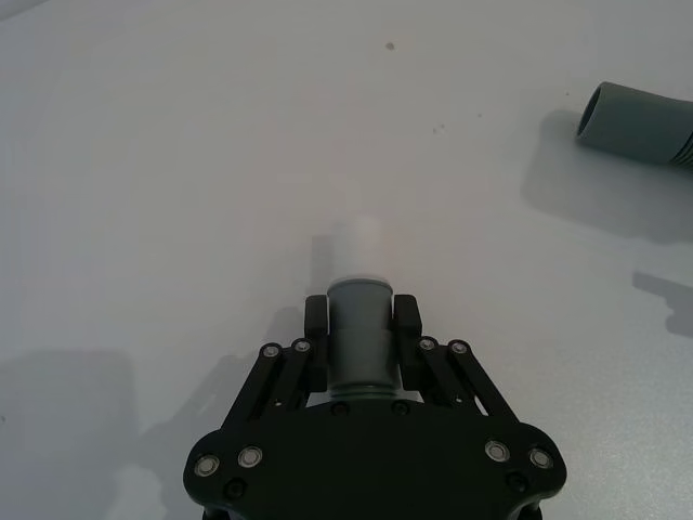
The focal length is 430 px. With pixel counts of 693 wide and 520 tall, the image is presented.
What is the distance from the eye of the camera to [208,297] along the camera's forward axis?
0.605 feet

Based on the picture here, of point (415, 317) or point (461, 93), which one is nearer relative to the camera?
point (415, 317)

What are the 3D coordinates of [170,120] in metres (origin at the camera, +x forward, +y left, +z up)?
(0.223, 0.092, 0.074)

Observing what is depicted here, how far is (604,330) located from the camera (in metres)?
0.189

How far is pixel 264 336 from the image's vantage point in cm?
17.9

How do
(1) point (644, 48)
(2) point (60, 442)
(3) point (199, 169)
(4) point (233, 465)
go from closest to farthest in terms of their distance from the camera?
(4) point (233, 465)
(2) point (60, 442)
(3) point (199, 169)
(1) point (644, 48)

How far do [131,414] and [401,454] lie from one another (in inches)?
4.50

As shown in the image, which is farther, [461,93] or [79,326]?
[461,93]

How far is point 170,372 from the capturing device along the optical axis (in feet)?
0.562

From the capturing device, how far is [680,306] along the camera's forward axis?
0.642 ft

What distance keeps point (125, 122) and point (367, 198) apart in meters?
0.133

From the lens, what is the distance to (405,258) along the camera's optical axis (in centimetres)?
19.7

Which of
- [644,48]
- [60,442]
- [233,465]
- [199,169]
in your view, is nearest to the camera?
[233,465]

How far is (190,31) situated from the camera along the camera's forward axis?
251mm

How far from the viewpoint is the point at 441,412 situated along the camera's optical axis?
0.377ft

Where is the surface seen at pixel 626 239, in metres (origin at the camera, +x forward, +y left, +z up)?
(0.208, -0.138, 0.011)

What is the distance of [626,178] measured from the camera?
224mm

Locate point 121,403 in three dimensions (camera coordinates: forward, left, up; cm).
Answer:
(16.5, 8.7, -5.5)

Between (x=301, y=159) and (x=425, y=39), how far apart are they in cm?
11.8

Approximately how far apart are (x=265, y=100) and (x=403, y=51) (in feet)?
0.292

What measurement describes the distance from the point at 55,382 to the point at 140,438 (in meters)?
0.042

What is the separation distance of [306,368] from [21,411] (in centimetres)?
11.5

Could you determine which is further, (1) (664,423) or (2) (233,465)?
(1) (664,423)
